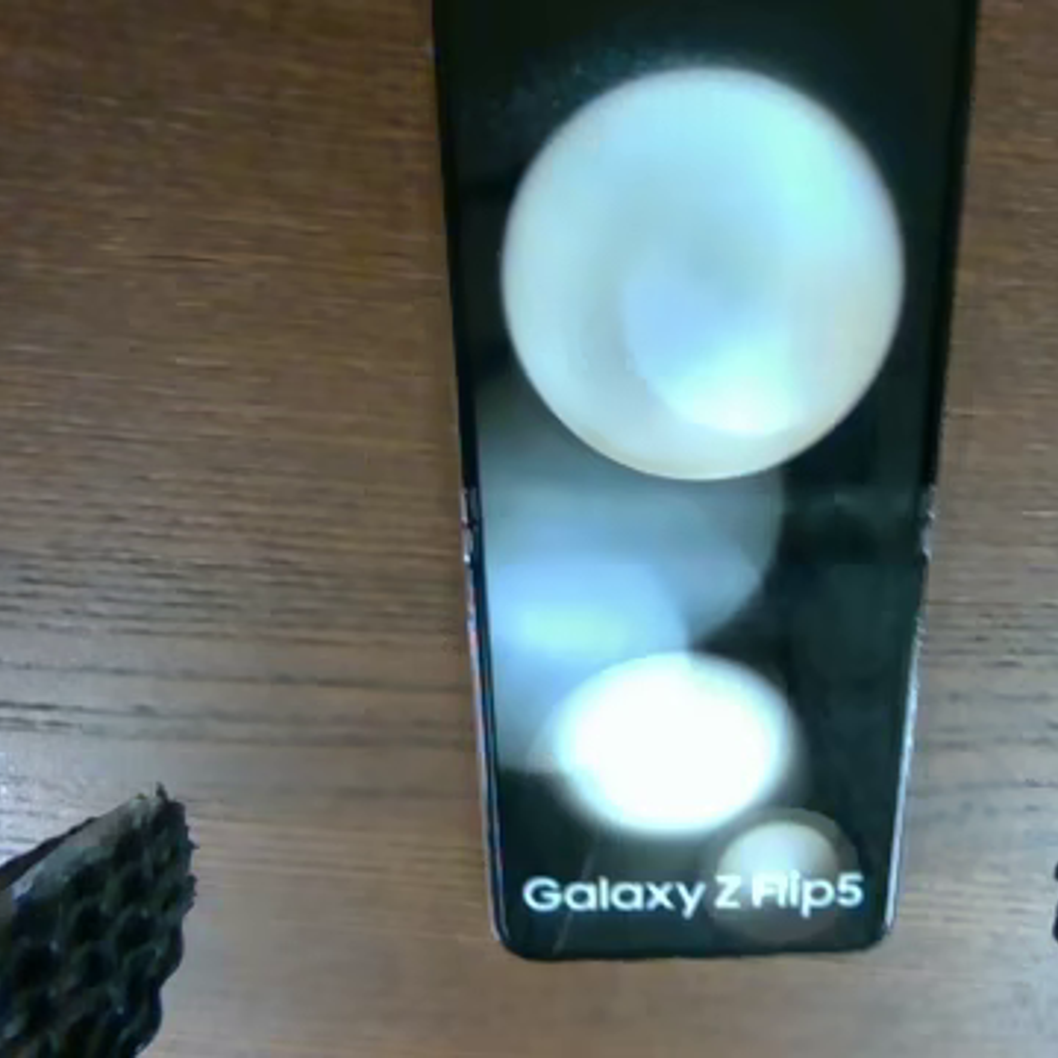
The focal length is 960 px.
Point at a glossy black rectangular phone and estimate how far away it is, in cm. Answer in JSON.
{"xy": [700, 148], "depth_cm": 13.1}
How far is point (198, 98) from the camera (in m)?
0.13
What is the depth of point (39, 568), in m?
0.15
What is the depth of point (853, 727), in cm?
15.9
